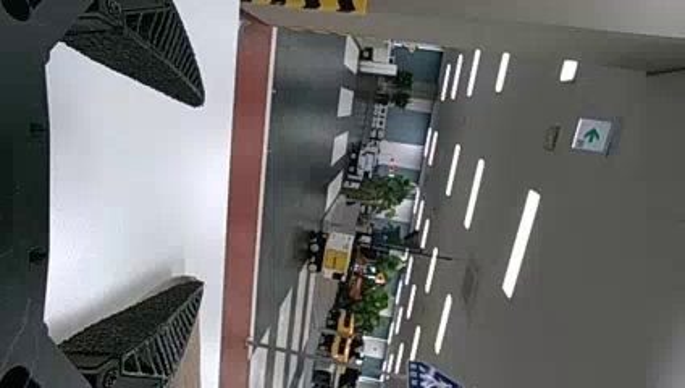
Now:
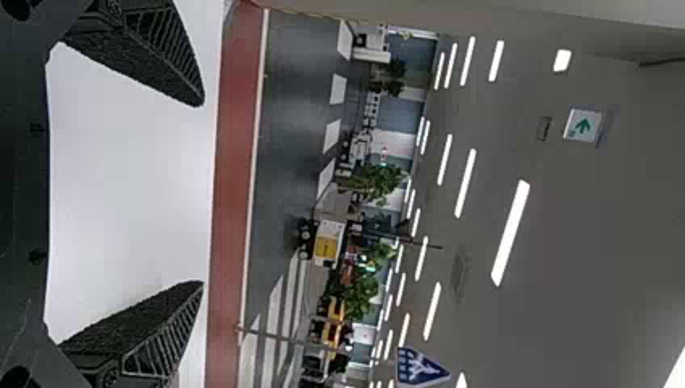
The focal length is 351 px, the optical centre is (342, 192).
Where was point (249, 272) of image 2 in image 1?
[259, 285]
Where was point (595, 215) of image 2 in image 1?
[607, 225]
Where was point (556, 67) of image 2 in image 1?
[563, 77]
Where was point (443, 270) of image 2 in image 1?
[453, 282]
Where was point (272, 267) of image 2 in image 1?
[281, 280]
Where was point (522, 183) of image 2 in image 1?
[532, 193]
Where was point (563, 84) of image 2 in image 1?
[570, 94]
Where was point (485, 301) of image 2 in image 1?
[497, 314]
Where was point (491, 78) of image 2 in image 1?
[498, 88]
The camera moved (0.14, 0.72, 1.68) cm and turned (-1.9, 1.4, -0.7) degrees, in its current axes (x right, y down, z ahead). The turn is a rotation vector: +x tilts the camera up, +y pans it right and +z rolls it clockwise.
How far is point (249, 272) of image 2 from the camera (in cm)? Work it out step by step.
In image 1: (259, 285)
Lens distortion: small
Without the rotation = (259, 285) rotated by (1.9, -1.4, 0.7) degrees = (250, 272)
Disparity in x = 250 − 249 = 1 px, too small to triangulate
Estimated depth ≈ 359.0 cm
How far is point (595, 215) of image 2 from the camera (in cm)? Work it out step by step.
In image 1: (607, 225)
Lens distortion: small
Without the rotation = (607, 225) rotated by (1.9, -1.4, 0.7) degrees = (593, 216)
Disparity in x = 593 − 595 = -2 px, too small to triangulate
Estimated depth ≈ 258.1 cm
